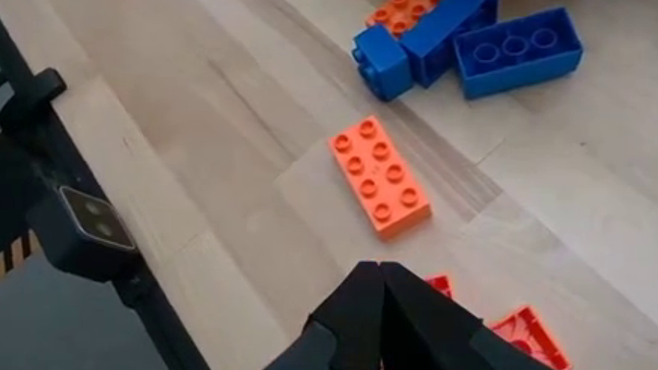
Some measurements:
The surface at <39, 106> is at a depth of thirty-eight centimetres.
Relative to the camera, the surface at <190, 199> sits at a depth of thirty-one centimetres.
The range from the camera to the surface at <130, 134> is thirty-five centimetres.
Going straight from the surface at <39, 106> to the surface at <634, 179> covers forty centimetres.
The photo places the surface at <133, 349> at a depth of one hundred seventeen centimetres.
